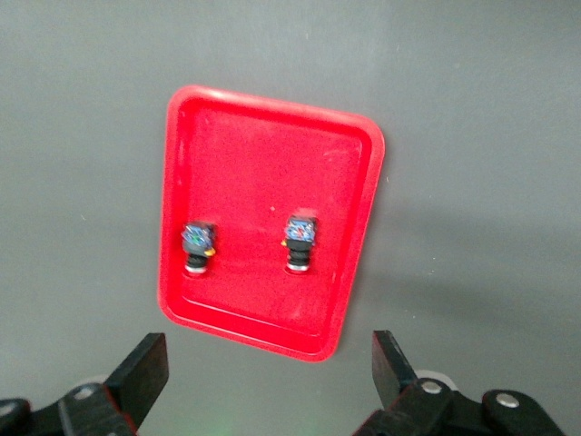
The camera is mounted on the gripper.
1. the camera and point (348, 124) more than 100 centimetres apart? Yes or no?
No
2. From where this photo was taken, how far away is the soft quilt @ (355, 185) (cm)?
Not in the image
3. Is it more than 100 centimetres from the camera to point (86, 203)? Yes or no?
No
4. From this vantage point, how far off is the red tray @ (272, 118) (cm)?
43.0 centimetres
